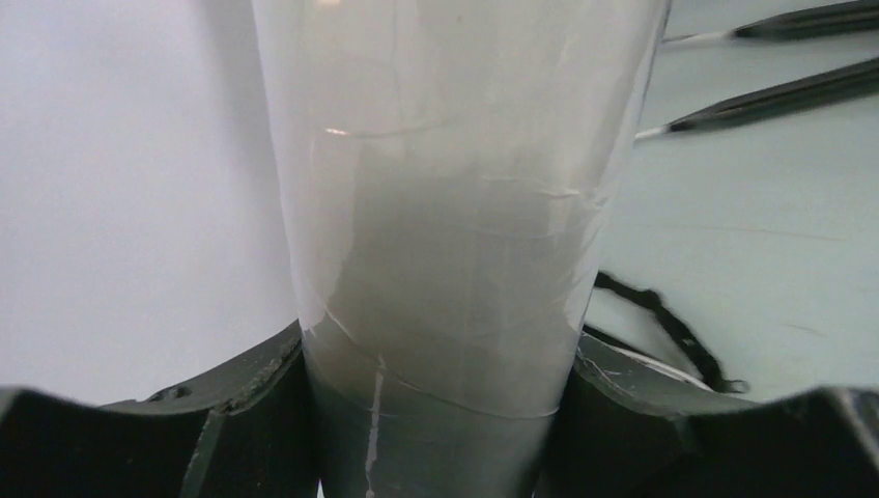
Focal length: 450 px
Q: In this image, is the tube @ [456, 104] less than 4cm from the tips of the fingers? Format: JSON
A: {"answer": false}
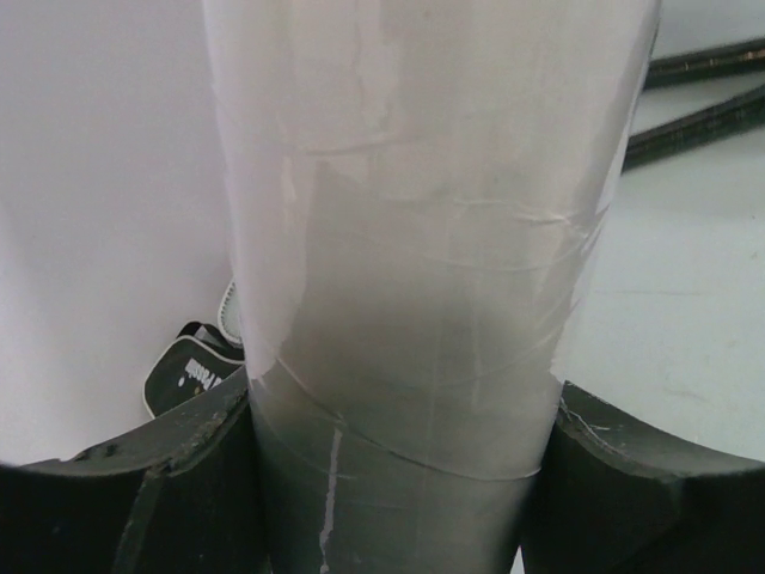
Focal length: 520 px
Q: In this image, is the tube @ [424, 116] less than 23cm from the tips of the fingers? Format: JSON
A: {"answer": true}
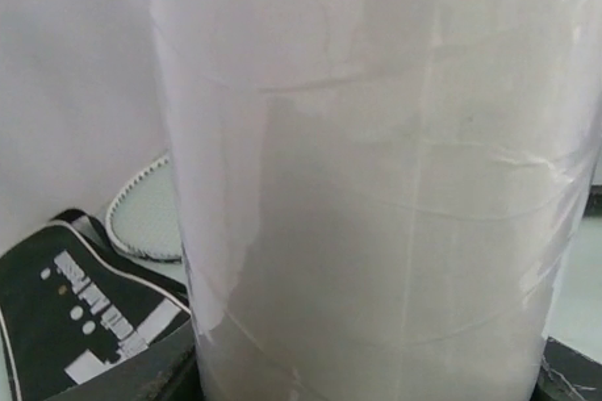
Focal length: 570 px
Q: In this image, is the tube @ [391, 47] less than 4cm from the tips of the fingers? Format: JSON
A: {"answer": false}
